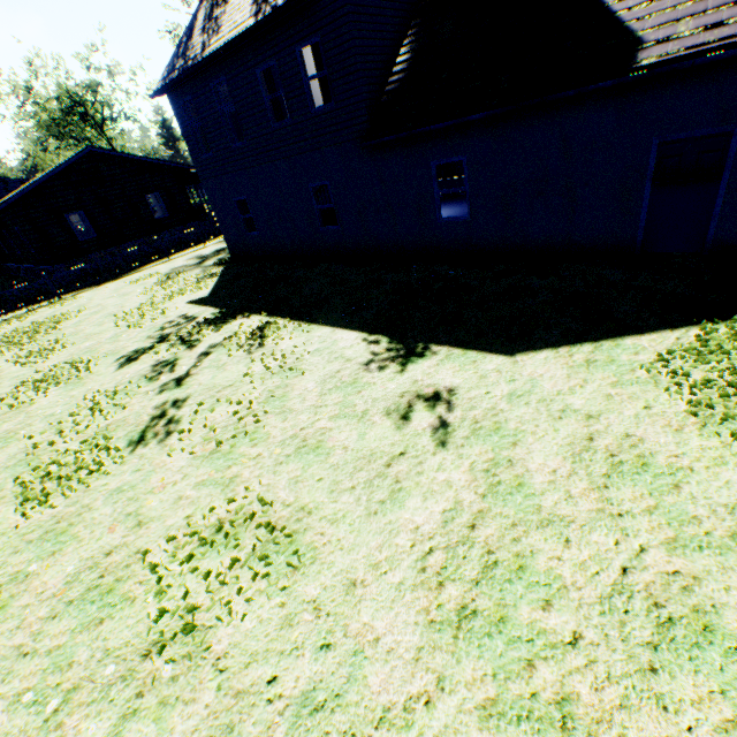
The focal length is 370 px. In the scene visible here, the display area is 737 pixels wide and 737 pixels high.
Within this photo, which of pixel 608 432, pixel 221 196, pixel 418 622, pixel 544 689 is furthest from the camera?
pixel 221 196

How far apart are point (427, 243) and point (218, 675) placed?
1097 centimetres

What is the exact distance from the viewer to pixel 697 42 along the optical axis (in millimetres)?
6145

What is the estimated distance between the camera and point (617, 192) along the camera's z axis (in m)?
7.91

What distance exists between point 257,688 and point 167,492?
9.44ft

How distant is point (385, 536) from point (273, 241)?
48.8ft

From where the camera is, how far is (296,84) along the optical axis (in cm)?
1131

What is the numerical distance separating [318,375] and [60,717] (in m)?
4.84

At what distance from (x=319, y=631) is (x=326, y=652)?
6.8 inches

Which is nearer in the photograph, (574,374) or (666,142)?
(574,374)

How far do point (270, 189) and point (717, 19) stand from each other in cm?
1282

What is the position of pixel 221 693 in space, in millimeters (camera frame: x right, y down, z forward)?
(-1139, 2523, 2857)

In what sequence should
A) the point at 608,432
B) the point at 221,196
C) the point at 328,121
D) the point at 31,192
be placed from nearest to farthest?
the point at 608,432
the point at 328,121
the point at 221,196
the point at 31,192

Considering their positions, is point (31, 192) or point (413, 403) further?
point (31, 192)

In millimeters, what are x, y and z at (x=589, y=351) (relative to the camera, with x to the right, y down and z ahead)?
(3336, -253, 5574)

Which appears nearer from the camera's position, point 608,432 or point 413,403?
point 608,432

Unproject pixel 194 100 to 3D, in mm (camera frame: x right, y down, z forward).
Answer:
(-6854, -10518, 14477)

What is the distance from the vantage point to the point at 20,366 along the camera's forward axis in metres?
10.8

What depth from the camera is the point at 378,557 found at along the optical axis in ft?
11.5

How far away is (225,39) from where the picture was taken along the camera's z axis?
1195cm

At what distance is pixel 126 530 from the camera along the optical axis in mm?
4500

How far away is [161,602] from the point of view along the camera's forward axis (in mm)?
3600

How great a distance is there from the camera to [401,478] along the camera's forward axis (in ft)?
14.0
